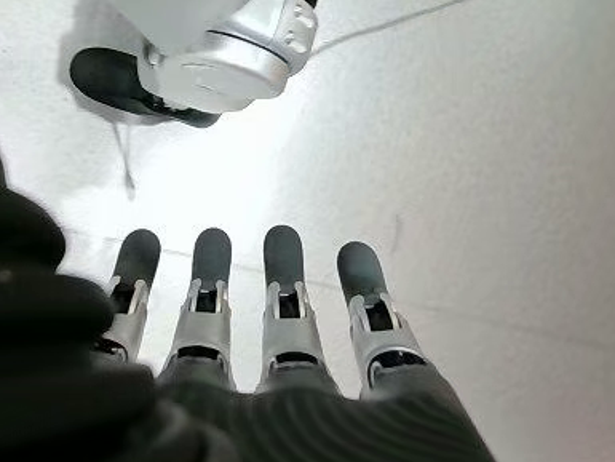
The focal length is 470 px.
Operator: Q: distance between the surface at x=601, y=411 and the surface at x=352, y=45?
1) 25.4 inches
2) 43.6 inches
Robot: 1
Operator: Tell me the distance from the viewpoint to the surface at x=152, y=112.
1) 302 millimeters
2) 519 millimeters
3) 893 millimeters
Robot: 2
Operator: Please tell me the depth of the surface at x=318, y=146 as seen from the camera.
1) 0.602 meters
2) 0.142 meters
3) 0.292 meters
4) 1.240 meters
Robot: 1
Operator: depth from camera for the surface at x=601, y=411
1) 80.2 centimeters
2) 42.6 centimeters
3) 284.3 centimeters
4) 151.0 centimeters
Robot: 1
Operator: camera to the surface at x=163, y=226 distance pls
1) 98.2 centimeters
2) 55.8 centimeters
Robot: 2
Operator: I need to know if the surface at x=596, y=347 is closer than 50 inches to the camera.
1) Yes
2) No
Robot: 1
